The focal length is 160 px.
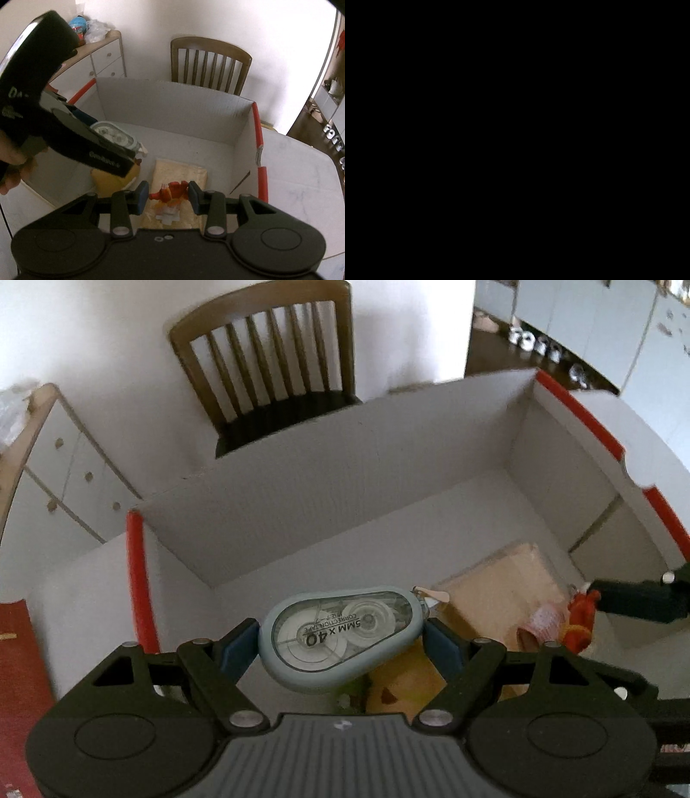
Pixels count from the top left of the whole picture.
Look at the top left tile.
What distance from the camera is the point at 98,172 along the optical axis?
0.202 meters

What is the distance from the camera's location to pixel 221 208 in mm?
74

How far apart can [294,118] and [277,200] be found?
1055mm

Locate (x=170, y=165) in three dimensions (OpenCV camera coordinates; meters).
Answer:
(0.002, 0.027, 0.241)

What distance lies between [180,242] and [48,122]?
10.3 centimetres

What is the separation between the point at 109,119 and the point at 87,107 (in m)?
0.078

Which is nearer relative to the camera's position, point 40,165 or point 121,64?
point 40,165

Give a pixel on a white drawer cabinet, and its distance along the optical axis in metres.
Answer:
[105, 60], 0.774 metres

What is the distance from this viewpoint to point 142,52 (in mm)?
899

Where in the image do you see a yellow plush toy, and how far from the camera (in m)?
(112, 180), 0.201 m

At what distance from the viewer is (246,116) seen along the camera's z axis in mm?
229

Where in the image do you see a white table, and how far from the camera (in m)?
(302, 163), 0.268 m

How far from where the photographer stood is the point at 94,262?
0.037 m

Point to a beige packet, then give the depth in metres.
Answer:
(181, 172), 0.230 metres

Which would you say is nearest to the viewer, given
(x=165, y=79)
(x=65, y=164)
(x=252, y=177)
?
(x=252, y=177)

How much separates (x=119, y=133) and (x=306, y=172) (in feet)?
1.252

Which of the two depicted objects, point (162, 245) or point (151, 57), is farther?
point (151, 57)

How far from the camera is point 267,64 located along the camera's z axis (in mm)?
719

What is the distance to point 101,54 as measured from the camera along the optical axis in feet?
2.345

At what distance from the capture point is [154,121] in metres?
0.300

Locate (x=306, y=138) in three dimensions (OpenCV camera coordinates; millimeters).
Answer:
(1631, -110, 1385)
